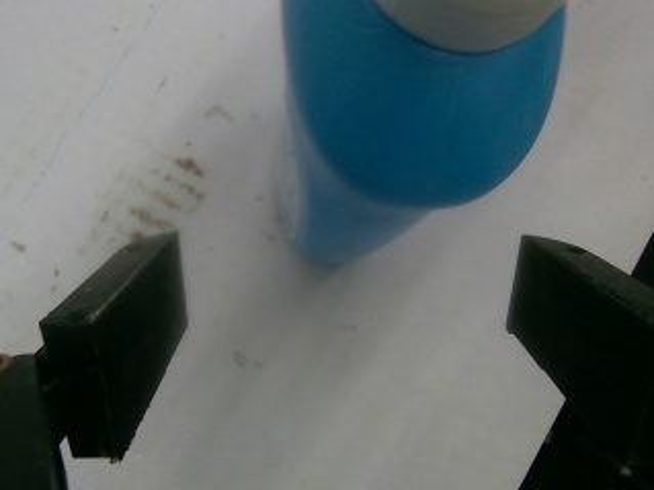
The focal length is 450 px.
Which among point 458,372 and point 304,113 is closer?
point 304,113

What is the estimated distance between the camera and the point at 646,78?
270 millimetres

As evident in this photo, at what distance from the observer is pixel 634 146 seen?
0.870 ft

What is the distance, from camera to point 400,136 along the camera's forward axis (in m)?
0.075

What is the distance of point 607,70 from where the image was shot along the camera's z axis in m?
0.267

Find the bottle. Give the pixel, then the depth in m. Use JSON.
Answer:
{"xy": [413, 111], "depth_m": 0.073}

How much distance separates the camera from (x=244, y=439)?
0.732ft

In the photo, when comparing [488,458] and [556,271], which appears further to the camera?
[488,458]

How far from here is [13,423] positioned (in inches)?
2.12

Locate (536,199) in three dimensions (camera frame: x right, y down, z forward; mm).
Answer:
(117, -25, 255)

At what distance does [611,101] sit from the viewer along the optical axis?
0.872 feet

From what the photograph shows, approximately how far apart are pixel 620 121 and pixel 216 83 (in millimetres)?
232

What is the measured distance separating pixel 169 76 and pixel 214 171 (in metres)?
0.057

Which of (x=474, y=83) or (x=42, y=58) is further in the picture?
(x=42, y=58)

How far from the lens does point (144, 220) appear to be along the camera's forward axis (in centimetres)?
22.5

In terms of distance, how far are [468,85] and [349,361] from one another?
18.4 cm

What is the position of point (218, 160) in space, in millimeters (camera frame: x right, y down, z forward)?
(-58, -45, 233)

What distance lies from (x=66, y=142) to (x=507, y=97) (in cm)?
22.4
